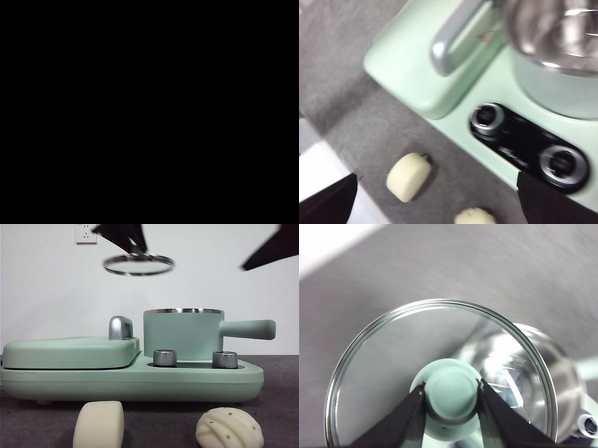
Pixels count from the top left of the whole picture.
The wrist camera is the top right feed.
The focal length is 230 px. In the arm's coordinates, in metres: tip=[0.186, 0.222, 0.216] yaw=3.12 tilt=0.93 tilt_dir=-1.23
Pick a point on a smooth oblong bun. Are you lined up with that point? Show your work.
Smooth oblong bun: pixel (407, 177)
Spot straight below the gripper: (505, 218)
Gap right in the picture ≈ -0.110 m
Gap up in the picture ≈ 0.049 m
Picture right, in the arm's axes = (cos(yaw), sin(yaw)) = (cos(3.12), sin(3.12)) = (-1.000, 0.022)
Picture up, in the arm's axes = (-sin(yaw), cos(yaw)) = (-0.022, -1.000)
Move = gap right × picture right + gap up × picture up = -0.110 × (-1.000, 0.022) + 0.049 × (-0.022, -1.000) = (0.109, -0.051) m
New position = tip + move = (0.186, 0.222) + (0.109, -0.051) = (0.295, 0.171) m
Length of the move = √(0.109² + (-0.051)²) = 0.120 m
Lined up (within 0.02 m)? 0.120 ≥ 0.02, so no
